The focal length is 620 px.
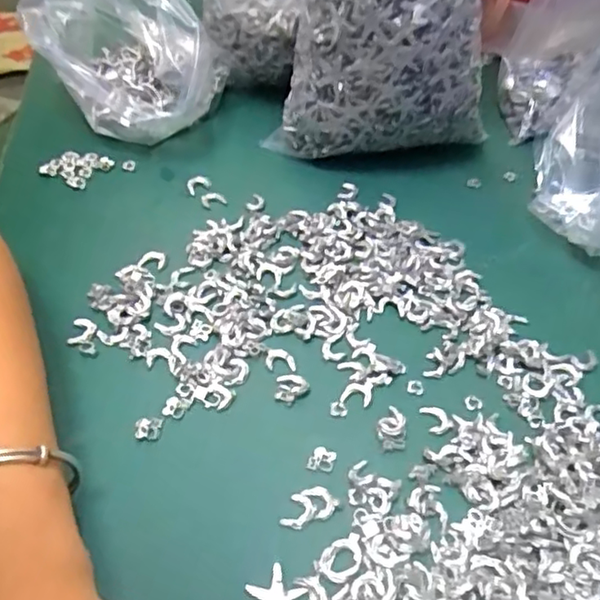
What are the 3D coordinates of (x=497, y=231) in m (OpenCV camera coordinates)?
(0.153, -0.053, 0.478)

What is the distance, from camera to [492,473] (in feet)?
1.12

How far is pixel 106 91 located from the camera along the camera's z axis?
49.2 centimetres

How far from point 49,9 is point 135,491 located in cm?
38.4

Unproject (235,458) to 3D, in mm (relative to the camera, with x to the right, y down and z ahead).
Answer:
(-36, 88, 347)

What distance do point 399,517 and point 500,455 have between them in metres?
0.07

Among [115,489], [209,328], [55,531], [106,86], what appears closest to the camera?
[55,531]

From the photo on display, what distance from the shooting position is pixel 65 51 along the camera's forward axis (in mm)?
496

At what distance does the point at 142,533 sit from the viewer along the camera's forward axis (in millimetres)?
316

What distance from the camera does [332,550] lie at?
1.029ft

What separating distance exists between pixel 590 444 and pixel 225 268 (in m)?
0.26

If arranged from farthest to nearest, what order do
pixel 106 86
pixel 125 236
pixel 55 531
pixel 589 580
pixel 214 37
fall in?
pixel 214 37 → pixel 106 86 → pixel 125 236 → pixel 589 580 → pixel 55 531

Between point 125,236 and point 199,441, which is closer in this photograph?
point 199,441

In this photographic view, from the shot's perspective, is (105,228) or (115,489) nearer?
(115,489)

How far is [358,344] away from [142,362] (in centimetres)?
13.6

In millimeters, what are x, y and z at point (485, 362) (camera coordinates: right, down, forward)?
(119, 40, 397)

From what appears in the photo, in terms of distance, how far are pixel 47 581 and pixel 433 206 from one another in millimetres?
377

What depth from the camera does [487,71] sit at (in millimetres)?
670

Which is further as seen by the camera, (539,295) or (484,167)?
(484,167)

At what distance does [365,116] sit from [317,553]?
317mm

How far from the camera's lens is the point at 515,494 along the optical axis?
0.33 meters

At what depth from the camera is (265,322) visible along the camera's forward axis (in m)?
0.41

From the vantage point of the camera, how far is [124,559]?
0.999 ft
